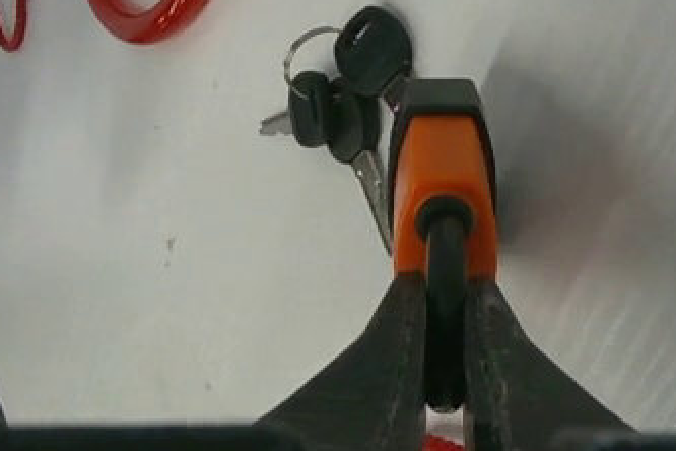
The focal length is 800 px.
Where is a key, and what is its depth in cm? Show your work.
Location: (372, 49)
Opposite edges: (357, 94), (396, 17)
Size in the image = sqrt((396 - 357)**2 + (94 - 17)**2) = 86 px
True size ~ 2.3 cm
Depth = focal length * true size / size in the image = 800 * 2.3 / 86 = 21.4 cm
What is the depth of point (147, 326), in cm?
35.2
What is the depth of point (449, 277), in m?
0.13
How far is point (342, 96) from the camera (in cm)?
22.8
